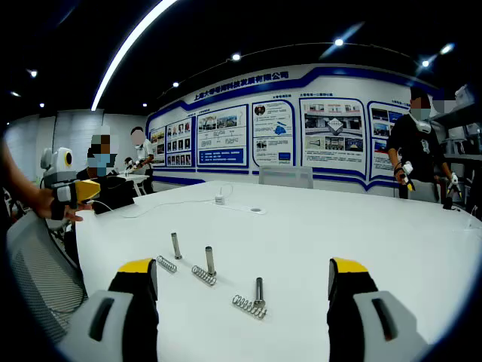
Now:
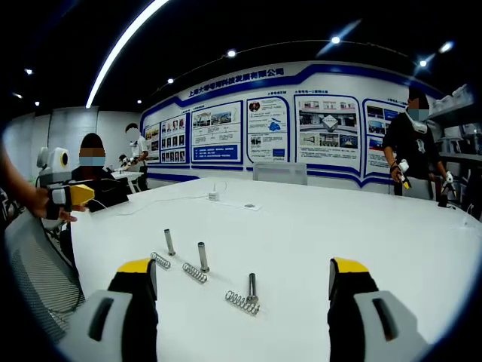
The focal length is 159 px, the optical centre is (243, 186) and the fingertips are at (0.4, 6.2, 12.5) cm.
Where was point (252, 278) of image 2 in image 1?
[260, 282]
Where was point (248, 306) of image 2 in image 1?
[255, 310]
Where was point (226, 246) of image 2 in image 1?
[232, 250]
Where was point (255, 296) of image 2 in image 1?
[262, 301]
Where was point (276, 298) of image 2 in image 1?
[281, 301]
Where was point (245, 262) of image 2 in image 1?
[251, 266]
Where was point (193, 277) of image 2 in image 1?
[203, 280]
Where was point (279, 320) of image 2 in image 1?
[284, 324]
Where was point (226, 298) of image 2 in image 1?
[233, 302]
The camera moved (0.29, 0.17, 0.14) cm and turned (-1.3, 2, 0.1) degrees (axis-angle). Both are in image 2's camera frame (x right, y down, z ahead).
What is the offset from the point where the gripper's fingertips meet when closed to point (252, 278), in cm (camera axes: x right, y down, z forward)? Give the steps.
Match in image 1: (260, 282)
Lens distortion: too large to triangulate
Depth by eye: about 21.8 cm
Right of the camera: about 1.4 cm
Down from the camera: about 14.2 cm
Offset = (right, down, depth) - fingertips = (1.4, 14.2, 21.8) - (0.4, 6.2, 12.5) = (1.0, 8.0, 9.3) cm
Between the fingers? no
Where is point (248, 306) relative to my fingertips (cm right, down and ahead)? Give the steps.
Match in image 1: (255, 310)
Lens distortion: too large to triangulate
Depth by eye: about 17.5 cm
Right of the camera: about 0.7 cm
Down from the camera: about 16.6 cm
Offset = (right, down, depth) - fingertips = (0.7, 16.6, 17.5) - (0.4, 6.2, 12.5) = (0.3, 10.4, 5.0) cm
Between the fingers? no
